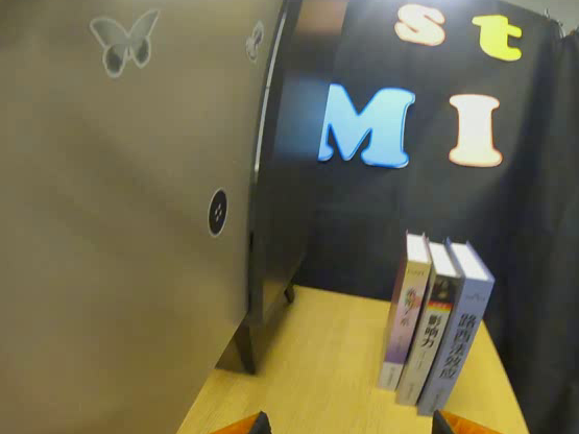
Operator: How far from the camera would you say the point at (333,96) is? No need to be exact.
Robot: About 95 centimeters
Operator: From this vantage point, how far off is the point at (344,211)? No need to be exact.
Robot: About 90 centimeters
Operator: Report the depth value at the point at (109,151). No need to be exact.
Robot: About 15 centimeters
Operator: Estimate how far from the lens the point at (498,364) is. No need to be exact.
Robot: About 46 centimeters
Operator: Which is closest to the camera between the point at (514,110) and the point at (402,19)?
Robot: The point at (514,110)
